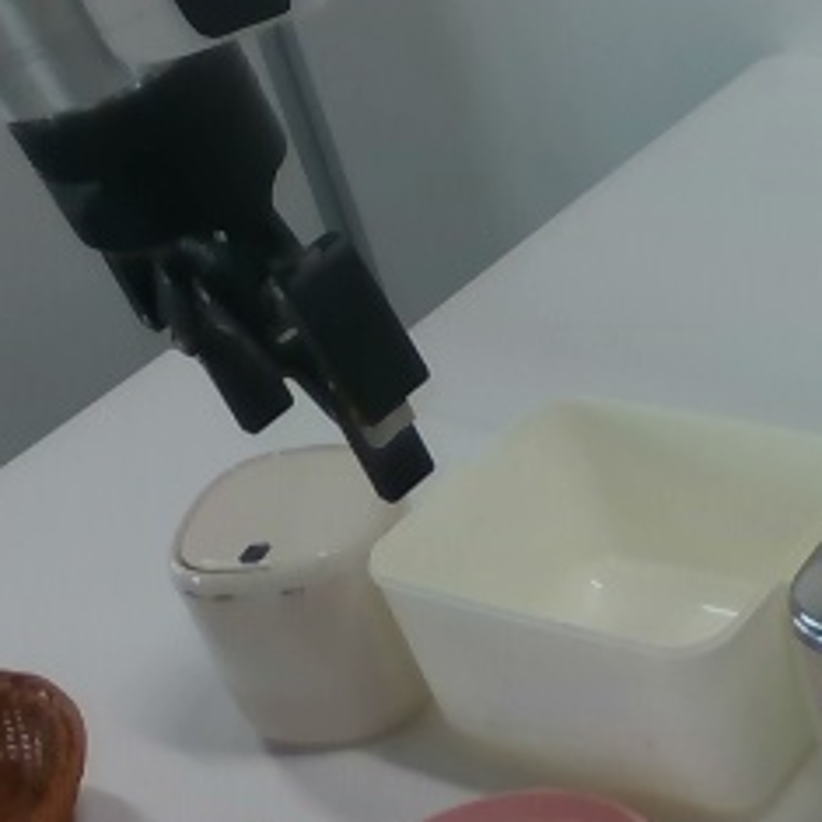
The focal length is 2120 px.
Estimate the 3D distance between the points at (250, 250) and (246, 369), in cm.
11.4
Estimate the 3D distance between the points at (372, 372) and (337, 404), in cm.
1.5
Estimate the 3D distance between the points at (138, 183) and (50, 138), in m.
0.030
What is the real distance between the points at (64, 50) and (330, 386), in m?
0.137
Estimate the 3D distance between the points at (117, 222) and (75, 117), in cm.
3.6
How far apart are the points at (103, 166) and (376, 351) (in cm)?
10.6
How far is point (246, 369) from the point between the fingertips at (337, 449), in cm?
5.0
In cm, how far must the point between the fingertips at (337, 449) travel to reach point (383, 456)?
5.8
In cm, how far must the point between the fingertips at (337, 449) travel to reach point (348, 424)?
6.8
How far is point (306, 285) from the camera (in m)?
0.650
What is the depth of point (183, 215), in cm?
65.5
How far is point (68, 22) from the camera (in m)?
0.608
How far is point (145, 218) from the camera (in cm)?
65.4
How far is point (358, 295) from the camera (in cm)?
66.2
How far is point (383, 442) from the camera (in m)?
0.700
